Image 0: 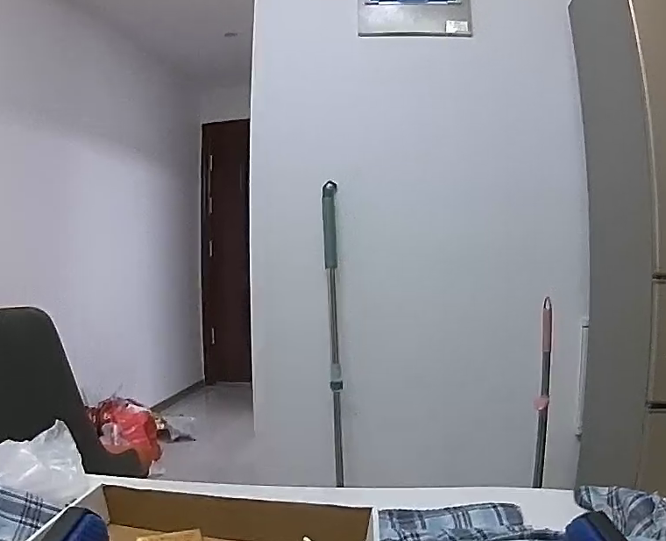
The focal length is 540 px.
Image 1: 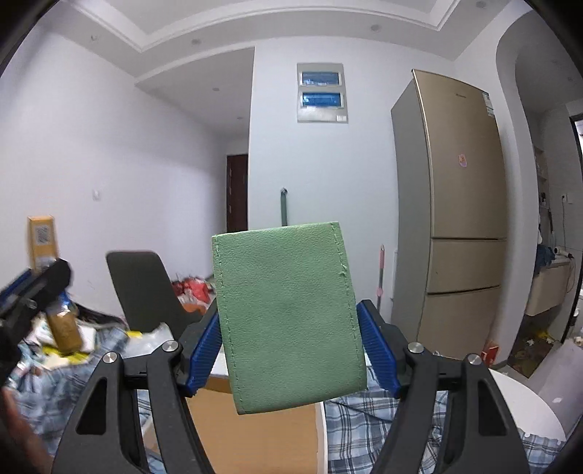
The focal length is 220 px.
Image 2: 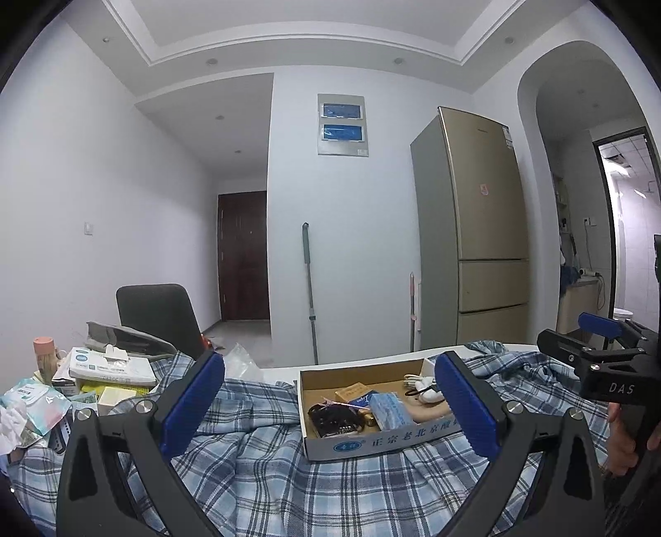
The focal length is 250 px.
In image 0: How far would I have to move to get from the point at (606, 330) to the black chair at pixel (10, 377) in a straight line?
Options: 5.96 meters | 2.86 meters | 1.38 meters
1.38 meters
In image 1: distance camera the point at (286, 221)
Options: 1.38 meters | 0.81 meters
1.38 meters
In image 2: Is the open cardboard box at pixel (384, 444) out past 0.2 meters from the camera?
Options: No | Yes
Yes
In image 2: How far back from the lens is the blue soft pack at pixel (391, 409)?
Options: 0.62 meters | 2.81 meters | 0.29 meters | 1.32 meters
0.29 meters
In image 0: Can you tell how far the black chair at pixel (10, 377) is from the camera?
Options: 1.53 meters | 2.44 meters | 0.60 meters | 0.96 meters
0.96 meters
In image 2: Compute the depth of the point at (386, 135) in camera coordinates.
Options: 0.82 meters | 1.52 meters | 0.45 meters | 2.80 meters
1.52 meters
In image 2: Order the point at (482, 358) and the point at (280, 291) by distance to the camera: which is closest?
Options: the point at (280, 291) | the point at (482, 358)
the point at (482, 358)
